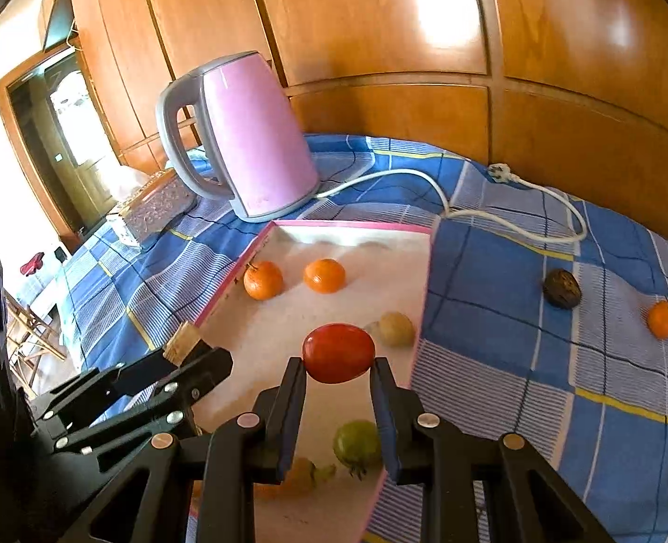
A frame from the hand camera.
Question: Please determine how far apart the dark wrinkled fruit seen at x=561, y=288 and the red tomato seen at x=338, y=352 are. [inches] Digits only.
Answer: 8.9

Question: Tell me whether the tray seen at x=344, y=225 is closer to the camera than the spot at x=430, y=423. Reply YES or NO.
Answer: NO

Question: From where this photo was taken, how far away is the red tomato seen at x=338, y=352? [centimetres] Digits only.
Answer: 11.3

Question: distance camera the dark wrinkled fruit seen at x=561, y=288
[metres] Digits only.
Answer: 0.204

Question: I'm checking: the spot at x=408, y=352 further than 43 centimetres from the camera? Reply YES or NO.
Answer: NO

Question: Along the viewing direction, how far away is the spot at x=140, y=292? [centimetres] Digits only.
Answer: 34.9

